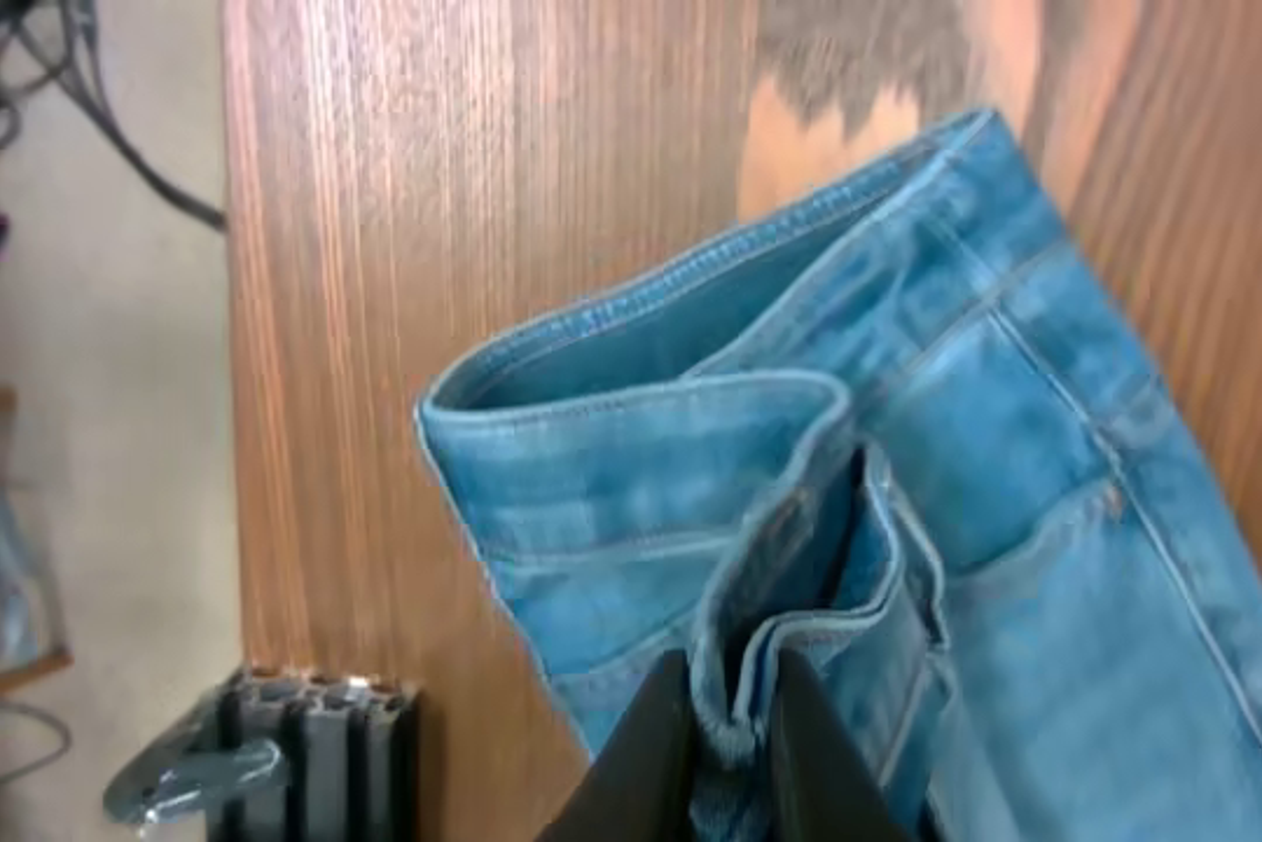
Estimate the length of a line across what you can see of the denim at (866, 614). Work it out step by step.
Real span ≈ 19.6 cm
Edges: (588, 749), (1199, 455)
Span in pixels = √((1199 − 588)² + (749 − 455)²) = 678 px
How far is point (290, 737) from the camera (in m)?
0.23
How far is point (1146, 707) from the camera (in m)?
0.21
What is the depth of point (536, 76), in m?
0.20
